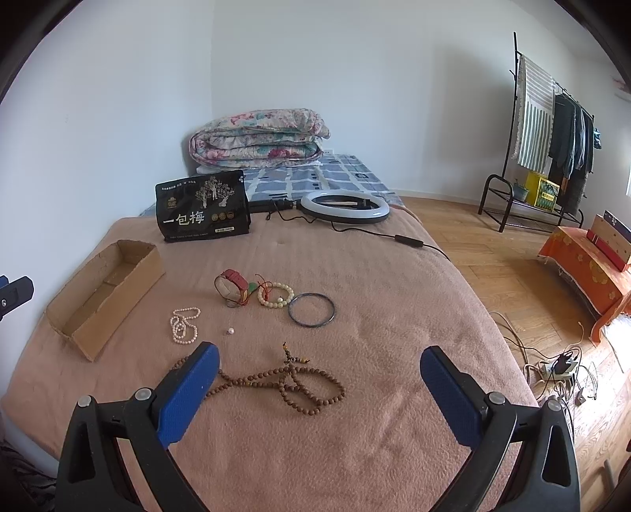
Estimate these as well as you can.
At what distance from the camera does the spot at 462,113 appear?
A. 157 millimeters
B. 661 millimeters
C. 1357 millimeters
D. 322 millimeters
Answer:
C
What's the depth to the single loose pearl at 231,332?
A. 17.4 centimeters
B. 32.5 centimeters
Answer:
B
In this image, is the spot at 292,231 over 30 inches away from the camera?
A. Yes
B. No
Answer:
B
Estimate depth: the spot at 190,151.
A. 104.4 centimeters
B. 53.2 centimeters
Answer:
A
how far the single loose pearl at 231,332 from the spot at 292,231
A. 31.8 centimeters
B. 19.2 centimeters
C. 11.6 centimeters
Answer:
A
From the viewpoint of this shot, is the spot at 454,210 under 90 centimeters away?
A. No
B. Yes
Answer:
A
